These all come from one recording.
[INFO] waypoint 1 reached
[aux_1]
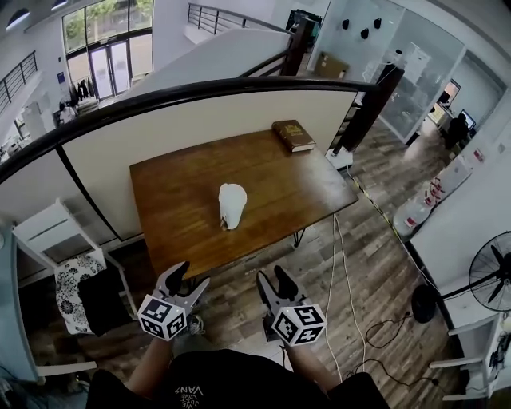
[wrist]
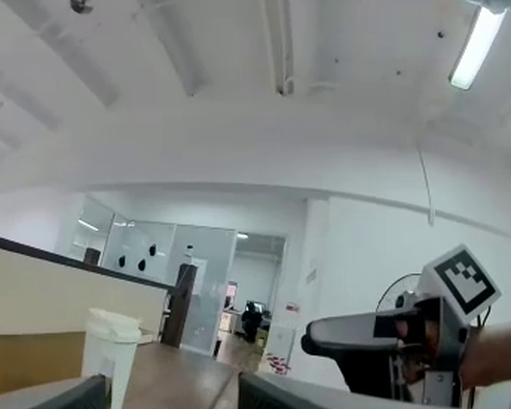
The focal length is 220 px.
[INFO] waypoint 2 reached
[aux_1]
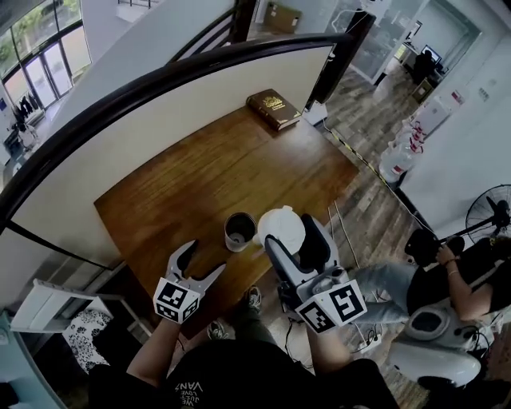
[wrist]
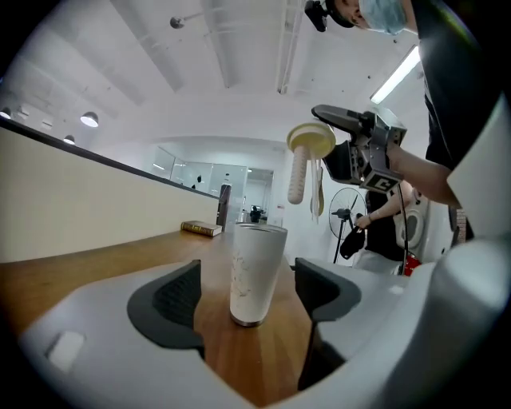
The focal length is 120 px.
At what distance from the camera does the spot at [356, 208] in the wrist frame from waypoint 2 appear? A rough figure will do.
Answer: It's 1.5 m away.
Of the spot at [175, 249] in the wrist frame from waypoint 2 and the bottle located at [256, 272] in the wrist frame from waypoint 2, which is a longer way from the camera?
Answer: The spot at [175, 249] in the wrist frame from waypoint 2, I'd say.
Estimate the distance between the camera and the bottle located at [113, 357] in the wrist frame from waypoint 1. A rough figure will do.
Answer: About 0.2 m from the camera.
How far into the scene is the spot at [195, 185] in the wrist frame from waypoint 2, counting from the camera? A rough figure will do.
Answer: 3.8 m, roughly.
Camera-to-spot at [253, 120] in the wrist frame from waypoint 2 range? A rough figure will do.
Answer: I'd estimate 2.0 m.
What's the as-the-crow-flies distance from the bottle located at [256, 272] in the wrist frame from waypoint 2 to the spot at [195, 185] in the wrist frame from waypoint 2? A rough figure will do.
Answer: Looks like 4.2 m.
